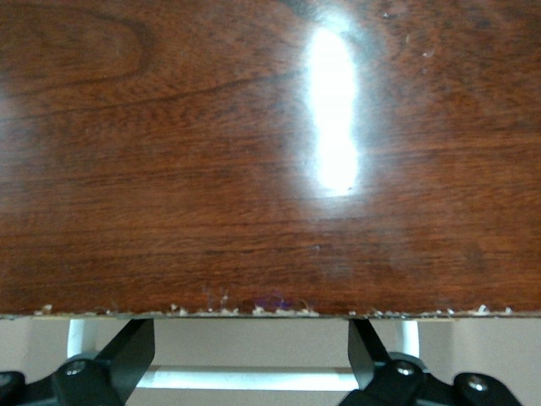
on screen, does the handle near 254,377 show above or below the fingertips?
below

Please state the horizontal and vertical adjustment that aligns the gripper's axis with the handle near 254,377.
0.2cm to the right / 1.6cm down

